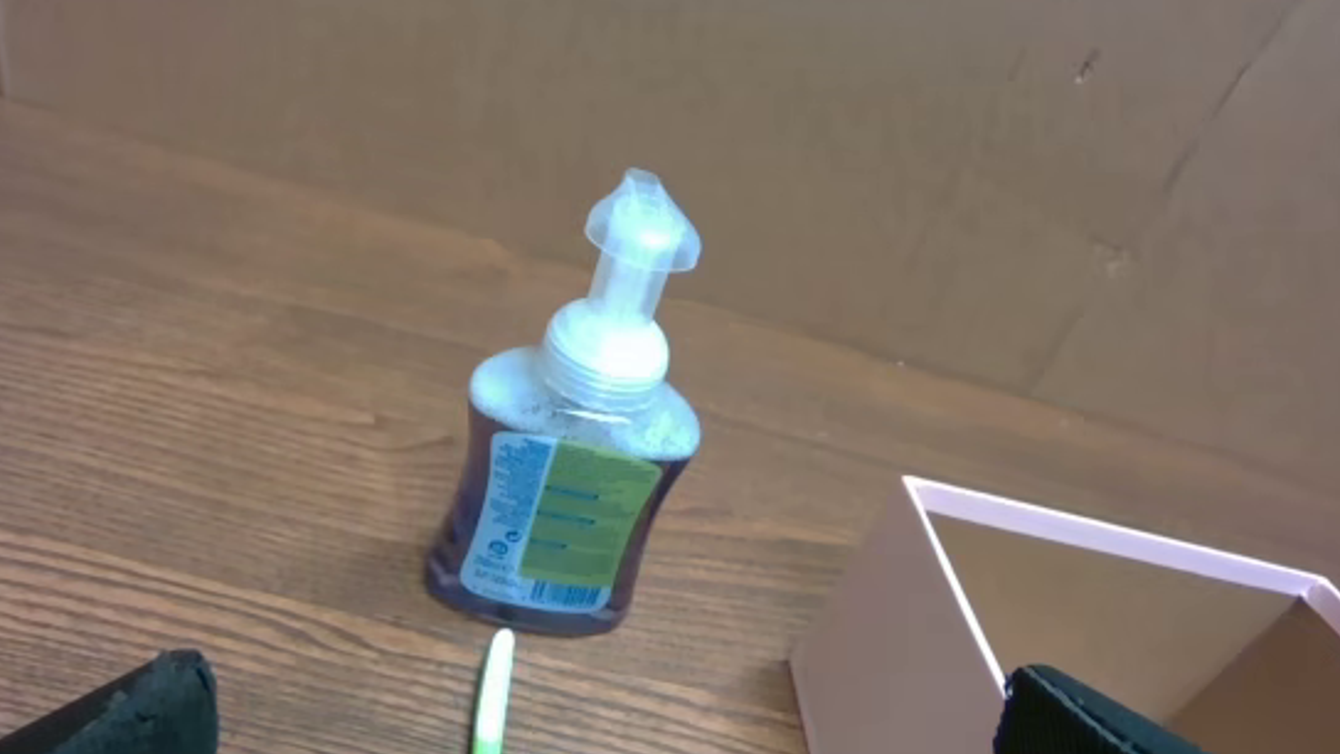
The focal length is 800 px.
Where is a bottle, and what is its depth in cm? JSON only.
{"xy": [580, 420], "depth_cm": 25.6}
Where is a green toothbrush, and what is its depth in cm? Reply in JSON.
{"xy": [498, 661], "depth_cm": 28.4}
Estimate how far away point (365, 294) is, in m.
0.486
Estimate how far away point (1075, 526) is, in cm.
29.3
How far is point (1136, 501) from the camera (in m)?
0.554
